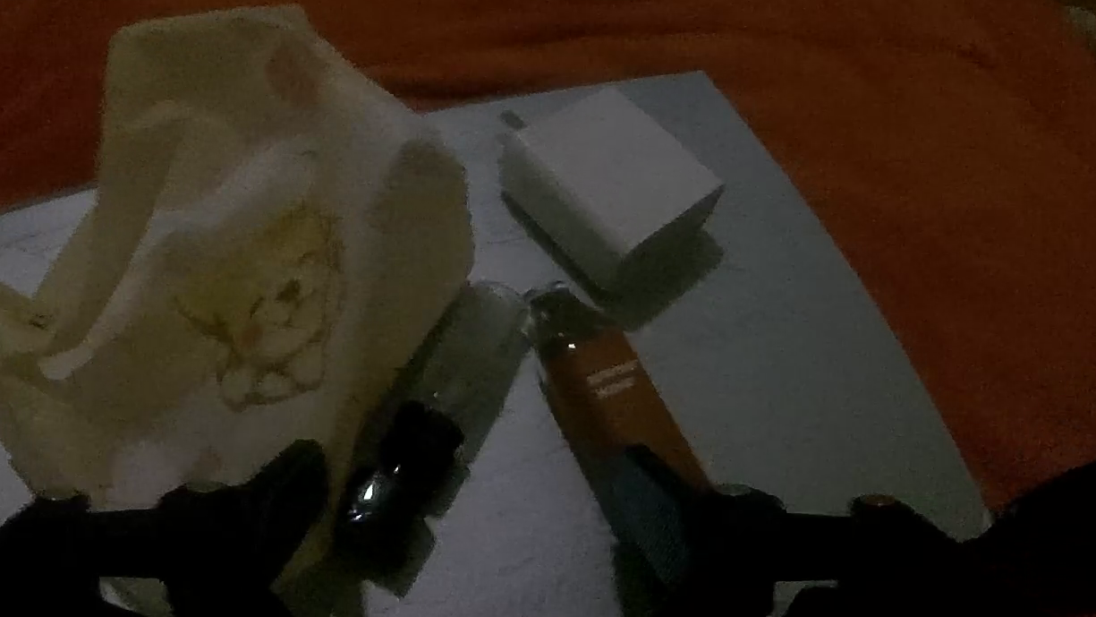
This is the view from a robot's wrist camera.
Prompt: If the black cap seen at [404, 472] were stacked directly on top of the white charger block seen at [606, 181], which way would the black cap seen at [404, 472] have to shift sideways in the image: right or left? Return JSON.
Response: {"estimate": "right"}

Prompt: Taking x to grow rightward, would the offset dx = x_centre - x_object for the orange cloth seen at [794, 20] be positive or negative? Return JSON.
Response: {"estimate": "negative"}

Prompt: The orange cloth seen at [794, 20] would fall on which page of a book spread, left or right, if the image is printed as-is? Return JSON.
Response: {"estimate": "right"}

Prompt: As a shutter curtain closes across the frame starting from the left, which is hidden last, the brown tube or the black cap seen at [404, 472]? Return JSON.
Response: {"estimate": "the brown tube"}

